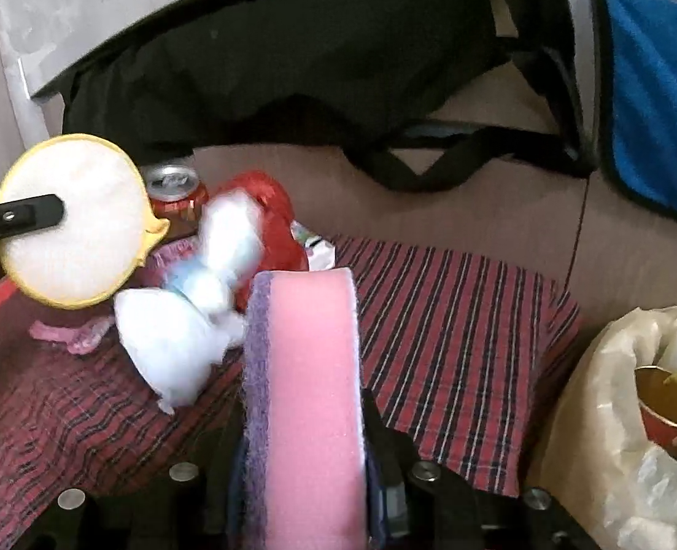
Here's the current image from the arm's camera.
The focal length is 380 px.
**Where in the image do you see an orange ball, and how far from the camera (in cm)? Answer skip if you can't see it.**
skip

**How far back from the lens is point [293, 190]?**
Approximately 39.7 cm.

**Of point [81, 250] and point [237, 180], which one is farther from the camera?**
It's point [237, 180].

